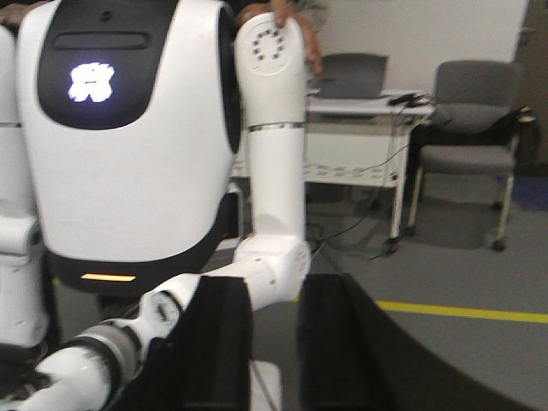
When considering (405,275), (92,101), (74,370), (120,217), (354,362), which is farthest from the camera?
(405,275)

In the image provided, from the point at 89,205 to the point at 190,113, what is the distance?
7.51 inches

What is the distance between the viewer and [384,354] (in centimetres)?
8.0

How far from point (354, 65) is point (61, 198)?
1.818 meters

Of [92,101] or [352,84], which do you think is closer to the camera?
[92,101]

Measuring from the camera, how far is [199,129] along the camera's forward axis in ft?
1.891

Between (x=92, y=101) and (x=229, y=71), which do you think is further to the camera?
(x=229, y=71)

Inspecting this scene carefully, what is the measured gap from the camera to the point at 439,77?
8.928ft

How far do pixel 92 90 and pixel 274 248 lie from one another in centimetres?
32.1

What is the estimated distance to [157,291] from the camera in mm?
466

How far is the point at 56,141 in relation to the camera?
56.7cm

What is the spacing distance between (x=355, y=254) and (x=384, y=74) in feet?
3.209

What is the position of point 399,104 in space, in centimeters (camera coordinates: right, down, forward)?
(61.7, -41.8, 205.7)

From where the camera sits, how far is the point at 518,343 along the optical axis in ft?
5.596

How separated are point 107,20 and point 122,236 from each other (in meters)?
0.290

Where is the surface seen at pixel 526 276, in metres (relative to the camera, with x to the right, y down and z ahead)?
(1.288, 0.432, 2.163)

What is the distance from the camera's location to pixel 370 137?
2203mm

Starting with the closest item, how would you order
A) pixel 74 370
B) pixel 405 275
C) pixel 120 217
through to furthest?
pixel 74 370 → pixel 120 217 → pixel 405 275

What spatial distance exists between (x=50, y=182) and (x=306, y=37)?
1.343 feet

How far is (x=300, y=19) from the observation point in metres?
0.591

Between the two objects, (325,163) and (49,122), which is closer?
(49,122)

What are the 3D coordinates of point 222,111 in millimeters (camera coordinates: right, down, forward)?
(-70, -112, 597)

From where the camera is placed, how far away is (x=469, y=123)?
2.629 metres
